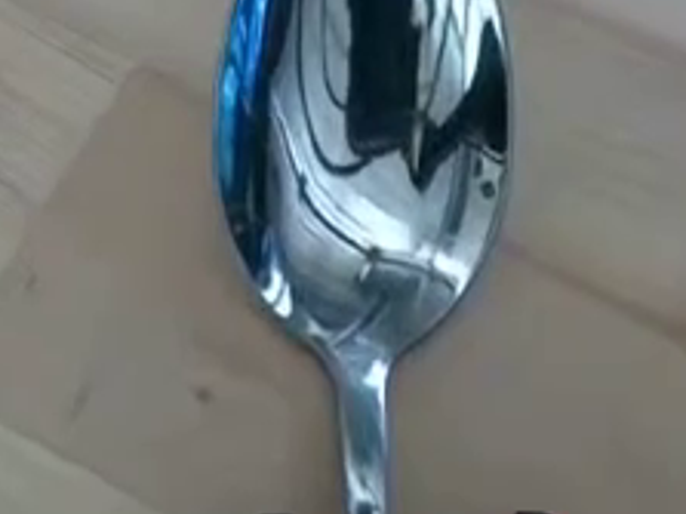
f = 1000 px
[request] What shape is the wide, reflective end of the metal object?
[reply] It is an oval that tapers towards the handle.
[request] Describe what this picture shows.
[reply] A shiny metal spoon, seen close up and partly cut off by the frame, lies on a light brown wooden surface and reflects its surroundings.
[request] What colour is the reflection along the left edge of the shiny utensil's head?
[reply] Bright blue
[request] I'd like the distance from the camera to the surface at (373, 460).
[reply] From the viewpoint of this photo, the surface at (373, 460) is 10.9 cm away.
